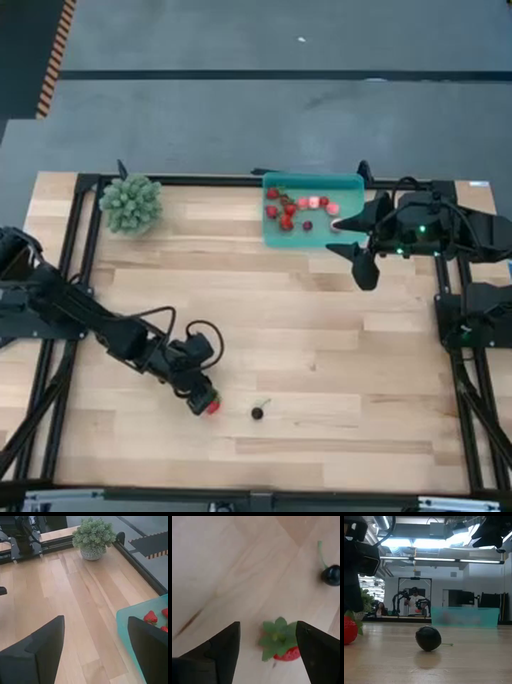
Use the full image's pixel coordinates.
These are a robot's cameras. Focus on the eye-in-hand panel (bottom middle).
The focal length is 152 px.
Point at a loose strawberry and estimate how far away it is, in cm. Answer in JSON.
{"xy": [281, 643], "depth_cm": 12.3}
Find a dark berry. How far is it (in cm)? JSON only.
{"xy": [333, 575], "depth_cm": 16.0}
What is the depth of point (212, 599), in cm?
11.4
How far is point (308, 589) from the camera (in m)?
0.164
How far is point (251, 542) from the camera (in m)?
0.129
